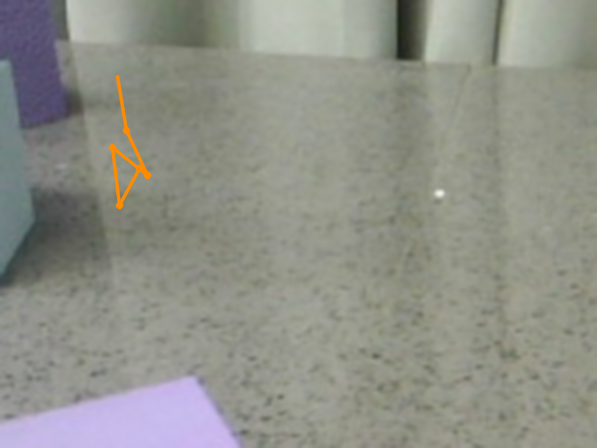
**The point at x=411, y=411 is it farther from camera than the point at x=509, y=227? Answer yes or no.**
No.

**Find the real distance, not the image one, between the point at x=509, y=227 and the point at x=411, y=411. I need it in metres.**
0.131

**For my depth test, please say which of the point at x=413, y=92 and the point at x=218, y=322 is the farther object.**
point at x=413, y=92

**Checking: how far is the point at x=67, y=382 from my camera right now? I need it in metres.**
0.319

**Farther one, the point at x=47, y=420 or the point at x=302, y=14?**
point at x=302, y=14

